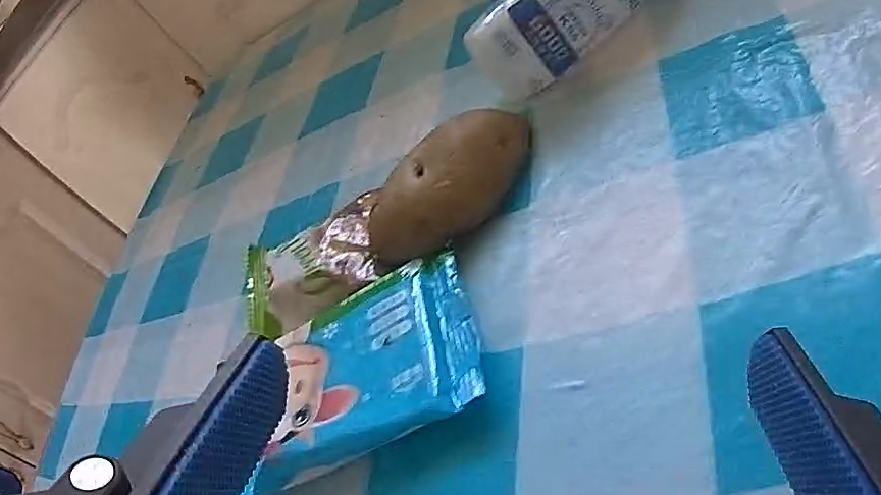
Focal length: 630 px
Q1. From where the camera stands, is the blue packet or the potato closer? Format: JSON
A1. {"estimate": "blue packet"}

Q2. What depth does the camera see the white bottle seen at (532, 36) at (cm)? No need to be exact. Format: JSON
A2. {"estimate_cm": 25}

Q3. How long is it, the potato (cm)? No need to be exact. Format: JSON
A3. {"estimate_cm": 8}

